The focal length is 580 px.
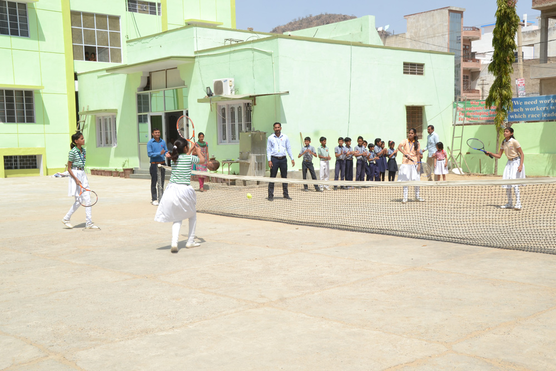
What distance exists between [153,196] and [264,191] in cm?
395

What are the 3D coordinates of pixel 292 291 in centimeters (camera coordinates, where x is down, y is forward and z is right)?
(113, 614, 16)

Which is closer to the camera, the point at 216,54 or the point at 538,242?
the point at 538,242

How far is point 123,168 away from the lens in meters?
26.0

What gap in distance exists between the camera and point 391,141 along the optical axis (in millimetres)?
21641

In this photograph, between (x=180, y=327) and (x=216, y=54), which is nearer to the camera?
(x=180, y=327)

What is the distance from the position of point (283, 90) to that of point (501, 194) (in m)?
7.92

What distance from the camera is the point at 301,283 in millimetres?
6484

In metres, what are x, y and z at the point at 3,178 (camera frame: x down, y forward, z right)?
(-0.31, 27.19, -12.92)

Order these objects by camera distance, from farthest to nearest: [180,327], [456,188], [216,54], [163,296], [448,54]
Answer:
[448,54], [216,54], [456,188], [163,296], [180,327]

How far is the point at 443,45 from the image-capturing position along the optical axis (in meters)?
66.4

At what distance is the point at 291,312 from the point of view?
5.39 metres

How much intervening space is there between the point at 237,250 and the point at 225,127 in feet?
43.8

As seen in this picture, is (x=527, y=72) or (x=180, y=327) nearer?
(x=180, y=327)

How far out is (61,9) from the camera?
1164 inches

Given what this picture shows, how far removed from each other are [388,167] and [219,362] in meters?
15.9

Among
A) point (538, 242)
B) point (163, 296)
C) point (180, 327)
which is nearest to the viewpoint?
point (180, 327)

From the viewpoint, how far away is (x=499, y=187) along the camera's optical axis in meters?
16.5

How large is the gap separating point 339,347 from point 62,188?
62.0ft

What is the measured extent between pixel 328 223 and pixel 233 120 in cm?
1098

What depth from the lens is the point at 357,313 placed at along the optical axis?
209 inches

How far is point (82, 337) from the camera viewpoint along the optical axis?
4.82 metres

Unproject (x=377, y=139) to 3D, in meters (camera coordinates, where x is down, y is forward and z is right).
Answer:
(-1.59, 19.89, 3.42)
